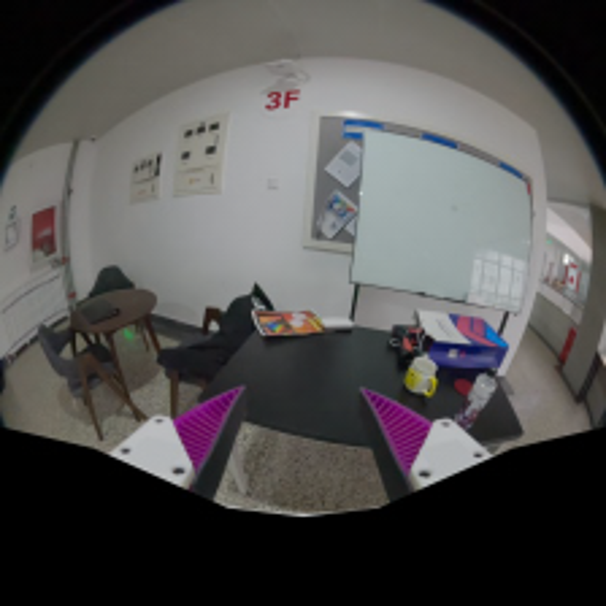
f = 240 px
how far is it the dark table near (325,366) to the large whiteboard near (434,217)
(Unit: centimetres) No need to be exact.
approx. 96 cm
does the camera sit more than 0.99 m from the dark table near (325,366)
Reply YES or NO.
NO
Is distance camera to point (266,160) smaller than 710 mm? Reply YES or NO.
NO
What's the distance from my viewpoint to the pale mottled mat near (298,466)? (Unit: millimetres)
approx. 1104 mm
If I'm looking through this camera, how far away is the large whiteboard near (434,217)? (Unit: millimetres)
approx. 1061 mm
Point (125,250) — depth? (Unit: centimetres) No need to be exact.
approx. 214 cm
